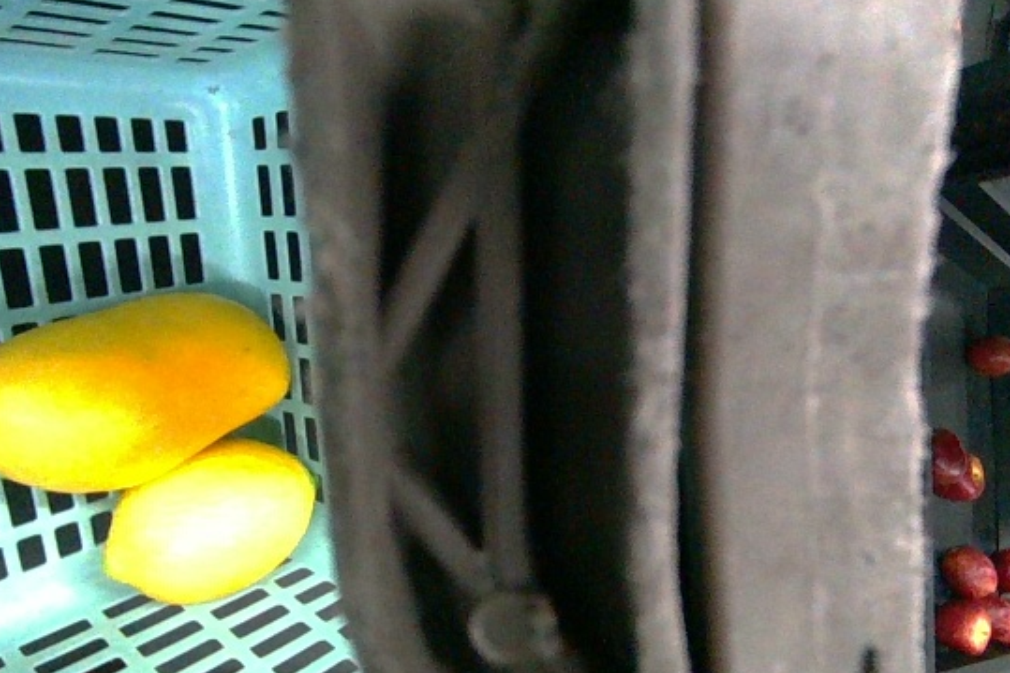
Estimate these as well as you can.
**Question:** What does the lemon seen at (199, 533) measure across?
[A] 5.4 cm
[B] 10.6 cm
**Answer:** [A] 5.4 cm

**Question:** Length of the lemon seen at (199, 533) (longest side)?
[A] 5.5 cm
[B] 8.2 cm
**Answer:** [B] 8.2 cm

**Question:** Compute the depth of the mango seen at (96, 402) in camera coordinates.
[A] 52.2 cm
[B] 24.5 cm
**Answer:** [B] 24.5 cm

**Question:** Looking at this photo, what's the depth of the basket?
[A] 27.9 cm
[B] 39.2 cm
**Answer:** [A] 27.9 cm

